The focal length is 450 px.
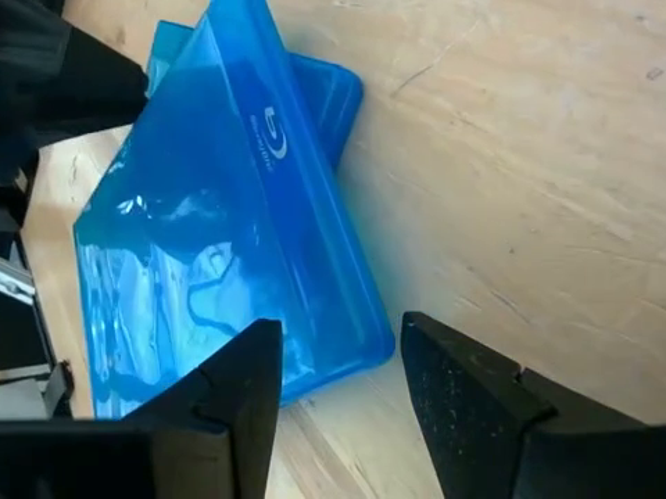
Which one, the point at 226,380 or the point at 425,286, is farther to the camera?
the point at 425,286

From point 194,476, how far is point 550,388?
5.3 centimetres

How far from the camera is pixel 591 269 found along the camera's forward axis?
4.05 inches

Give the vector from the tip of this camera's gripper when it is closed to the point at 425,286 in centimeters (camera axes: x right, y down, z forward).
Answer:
(2.3, -0.8, 1.8)

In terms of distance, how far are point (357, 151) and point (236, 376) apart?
0.289ft

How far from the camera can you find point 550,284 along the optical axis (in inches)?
4.26

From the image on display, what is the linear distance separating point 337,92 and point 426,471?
11.3cm

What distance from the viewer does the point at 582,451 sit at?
0.051 metres

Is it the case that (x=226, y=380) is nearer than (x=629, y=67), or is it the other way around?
(x=226, y=380)

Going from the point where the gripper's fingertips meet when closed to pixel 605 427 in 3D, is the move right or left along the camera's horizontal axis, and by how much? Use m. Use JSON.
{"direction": "right", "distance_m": 0.031}

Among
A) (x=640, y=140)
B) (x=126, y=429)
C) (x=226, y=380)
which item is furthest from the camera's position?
(x=640, y=140)

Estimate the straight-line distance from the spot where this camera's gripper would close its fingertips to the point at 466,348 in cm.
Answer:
3.3

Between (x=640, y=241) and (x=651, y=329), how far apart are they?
0.018 m

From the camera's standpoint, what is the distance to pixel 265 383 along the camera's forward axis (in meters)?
0.078

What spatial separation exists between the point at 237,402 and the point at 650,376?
8.7 centimetres

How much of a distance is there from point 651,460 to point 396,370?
3.76 inches

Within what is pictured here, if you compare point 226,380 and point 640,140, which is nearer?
point 226,380

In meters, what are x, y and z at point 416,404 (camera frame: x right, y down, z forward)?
(0.018, 0.033, 0.097)

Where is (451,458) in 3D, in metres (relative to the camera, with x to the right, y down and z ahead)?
(0.021, 0.037, 0.082)

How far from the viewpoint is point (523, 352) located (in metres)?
0.112

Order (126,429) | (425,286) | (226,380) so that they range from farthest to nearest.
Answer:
(425,286) → (226,380) → (126,429)

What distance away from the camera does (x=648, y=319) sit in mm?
97

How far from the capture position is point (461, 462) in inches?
3.08

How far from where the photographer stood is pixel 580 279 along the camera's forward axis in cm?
10.5

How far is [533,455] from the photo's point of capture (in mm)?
59

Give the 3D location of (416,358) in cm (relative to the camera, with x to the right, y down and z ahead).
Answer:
(1.8, 2.3, 9.6)
